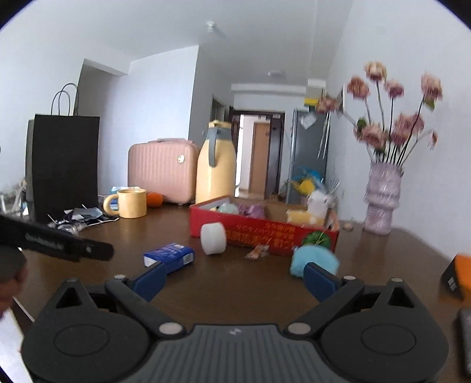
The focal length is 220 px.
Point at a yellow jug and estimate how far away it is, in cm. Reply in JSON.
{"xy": [216, 160], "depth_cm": 69.5}
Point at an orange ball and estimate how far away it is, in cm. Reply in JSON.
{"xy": [154, 198], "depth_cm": 75.1}
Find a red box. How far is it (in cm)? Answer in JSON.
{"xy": [272, 232], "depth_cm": 43.8}
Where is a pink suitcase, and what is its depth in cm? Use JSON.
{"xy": [162, 166], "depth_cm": 78.8}
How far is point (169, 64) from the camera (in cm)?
276.7
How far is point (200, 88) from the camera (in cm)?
304.4
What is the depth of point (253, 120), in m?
4.947
